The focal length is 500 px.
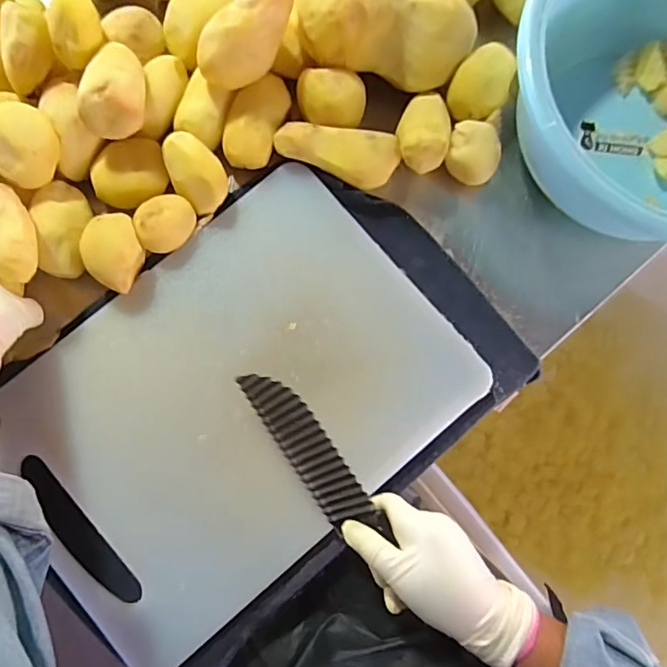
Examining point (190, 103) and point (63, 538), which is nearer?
point (63, 538)

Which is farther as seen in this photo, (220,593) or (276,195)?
(276,195)

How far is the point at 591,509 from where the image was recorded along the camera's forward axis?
3.097ft

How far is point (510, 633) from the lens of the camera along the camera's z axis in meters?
0.31

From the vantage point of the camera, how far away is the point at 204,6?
0.46 meters

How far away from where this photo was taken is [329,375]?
44.0 centimetres

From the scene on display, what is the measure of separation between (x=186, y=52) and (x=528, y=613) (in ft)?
1.75

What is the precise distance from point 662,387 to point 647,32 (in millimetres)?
736

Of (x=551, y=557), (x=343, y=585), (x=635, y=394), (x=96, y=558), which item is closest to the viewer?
(x=96, y=558)

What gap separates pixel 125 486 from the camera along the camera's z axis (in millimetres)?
403

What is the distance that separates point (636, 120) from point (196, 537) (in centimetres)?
56.2

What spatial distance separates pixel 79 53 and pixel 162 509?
1.246ft

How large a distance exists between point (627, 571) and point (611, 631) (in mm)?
708

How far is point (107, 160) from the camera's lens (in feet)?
1.43

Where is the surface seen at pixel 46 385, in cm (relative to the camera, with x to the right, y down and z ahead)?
(-24.9, 4.6, 41.2)

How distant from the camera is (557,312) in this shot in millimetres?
488

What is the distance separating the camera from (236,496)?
1.369ft

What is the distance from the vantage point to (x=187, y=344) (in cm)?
42.8

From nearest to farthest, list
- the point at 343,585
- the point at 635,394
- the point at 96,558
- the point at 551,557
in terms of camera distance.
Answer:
1. the point at 96,558
2. the point at 343,585
3. the point at 551,557
4. the point at 635,394

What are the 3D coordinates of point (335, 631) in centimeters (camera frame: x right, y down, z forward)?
(0.1, 27.2, 43.1)

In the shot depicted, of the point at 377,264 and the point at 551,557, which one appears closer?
the point at 377,264

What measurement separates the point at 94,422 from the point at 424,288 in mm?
315

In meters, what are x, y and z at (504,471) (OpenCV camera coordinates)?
(0.326, 0.272, 0.975)
